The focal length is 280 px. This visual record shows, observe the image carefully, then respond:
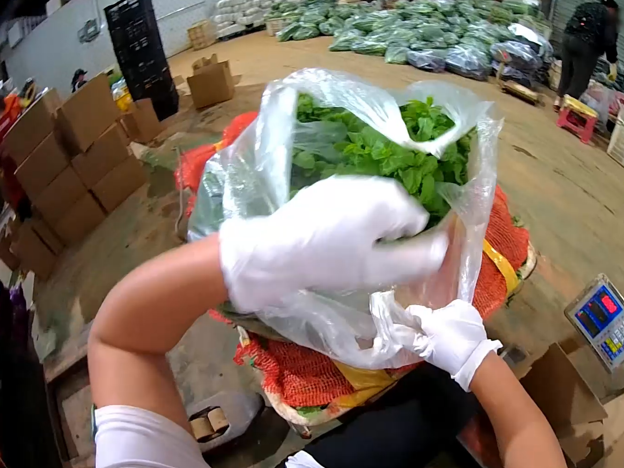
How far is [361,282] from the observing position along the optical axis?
17.7 cm

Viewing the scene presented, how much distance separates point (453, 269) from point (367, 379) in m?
0.232

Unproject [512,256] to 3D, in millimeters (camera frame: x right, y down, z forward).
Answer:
(401, 43, 465)

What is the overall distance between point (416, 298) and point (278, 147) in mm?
285

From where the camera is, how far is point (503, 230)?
18.86 inches

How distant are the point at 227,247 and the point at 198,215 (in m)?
0.229

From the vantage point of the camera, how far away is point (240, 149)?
1.243ft

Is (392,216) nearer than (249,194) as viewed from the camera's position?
Yes

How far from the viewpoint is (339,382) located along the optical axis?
425mm

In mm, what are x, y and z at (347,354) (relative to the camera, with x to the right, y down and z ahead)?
(32, 119, 262)

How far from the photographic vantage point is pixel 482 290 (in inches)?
16.76

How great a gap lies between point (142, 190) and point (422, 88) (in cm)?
158.1

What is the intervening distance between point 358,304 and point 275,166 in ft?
0.671

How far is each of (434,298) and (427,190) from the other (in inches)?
6.20

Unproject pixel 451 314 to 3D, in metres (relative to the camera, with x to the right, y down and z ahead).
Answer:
(0.157, 0.092, 0.284)

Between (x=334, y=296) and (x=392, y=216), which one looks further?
(x=334, y=296)

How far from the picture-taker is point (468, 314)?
11.14 inches

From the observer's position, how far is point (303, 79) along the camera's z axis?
1.404 ft

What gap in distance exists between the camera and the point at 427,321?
0.286 m

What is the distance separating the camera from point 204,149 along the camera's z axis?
3.078 feet
